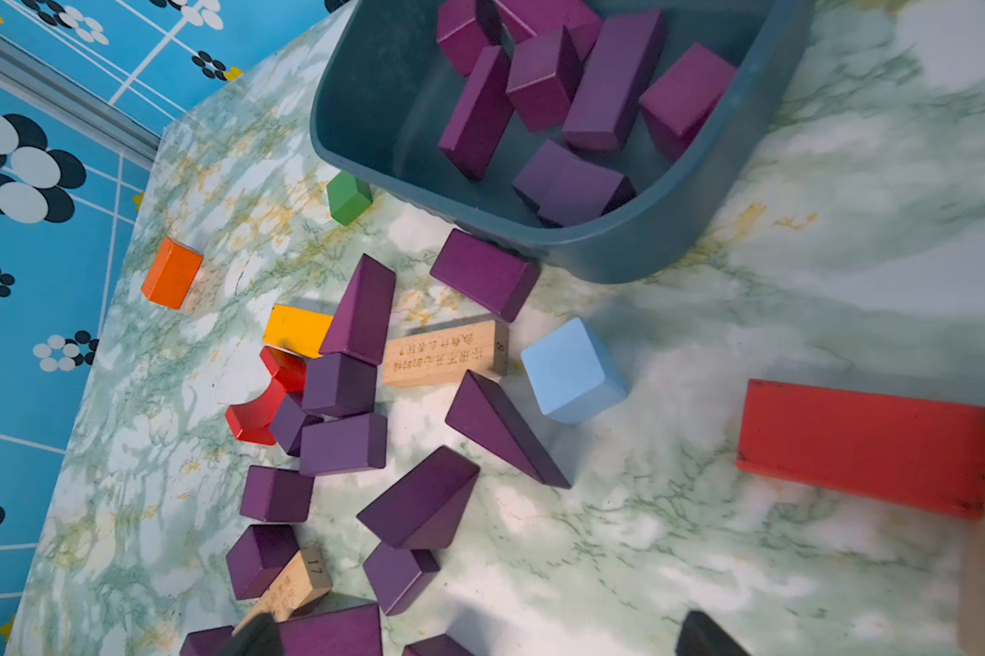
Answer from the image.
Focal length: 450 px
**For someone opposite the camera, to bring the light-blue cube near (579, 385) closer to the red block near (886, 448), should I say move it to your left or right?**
left

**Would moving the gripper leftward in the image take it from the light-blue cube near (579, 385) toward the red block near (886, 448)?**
no

